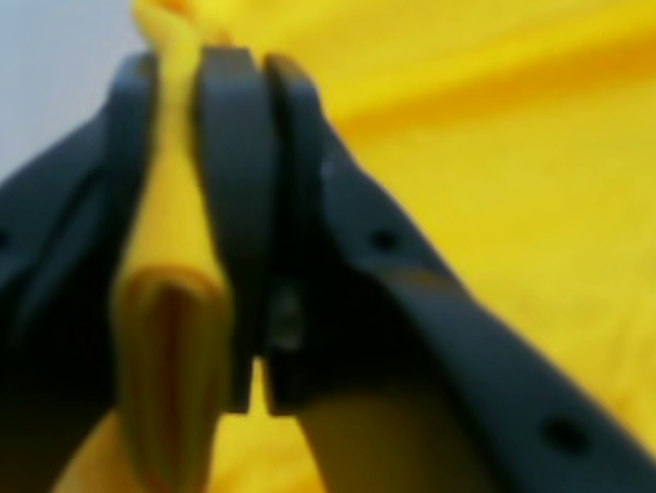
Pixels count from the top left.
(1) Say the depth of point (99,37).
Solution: Point (99,37) sits about 17.0 cm away.
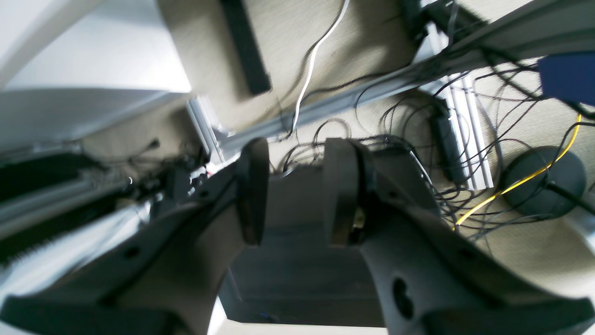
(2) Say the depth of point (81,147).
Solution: Point (81,147) sits about 124.5 cm away.
